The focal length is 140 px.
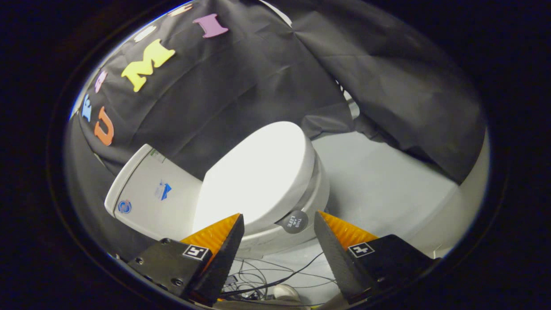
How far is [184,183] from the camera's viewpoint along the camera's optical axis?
0.50 meters

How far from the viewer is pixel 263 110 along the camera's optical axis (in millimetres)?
988

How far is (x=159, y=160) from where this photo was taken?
0.44 meters

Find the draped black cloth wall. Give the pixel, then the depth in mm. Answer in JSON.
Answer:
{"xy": [267, 81], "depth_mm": 858}

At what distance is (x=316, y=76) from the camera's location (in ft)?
2.46

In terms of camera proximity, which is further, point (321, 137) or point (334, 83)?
point (321, 137)

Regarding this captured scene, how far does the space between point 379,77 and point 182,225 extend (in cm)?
96.2

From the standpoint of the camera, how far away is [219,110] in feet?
2.92

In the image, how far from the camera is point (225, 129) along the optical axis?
979 mm

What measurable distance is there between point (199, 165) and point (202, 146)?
0.645ft

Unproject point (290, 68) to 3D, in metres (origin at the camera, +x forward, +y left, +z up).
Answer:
(0.770, -0.090, 0.654)

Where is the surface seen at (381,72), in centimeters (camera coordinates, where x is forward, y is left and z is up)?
(33.4, -39.9, 36.8)

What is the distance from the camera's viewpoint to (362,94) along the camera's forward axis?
1.658 feet

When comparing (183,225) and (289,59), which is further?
(289,59)

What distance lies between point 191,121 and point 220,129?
23.3 centimetres

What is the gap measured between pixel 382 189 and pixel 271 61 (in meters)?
1.04

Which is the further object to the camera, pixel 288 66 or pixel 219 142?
pixel 219 142

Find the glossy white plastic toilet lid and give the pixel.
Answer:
(258, 174)

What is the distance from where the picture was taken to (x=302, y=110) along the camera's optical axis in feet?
3.25
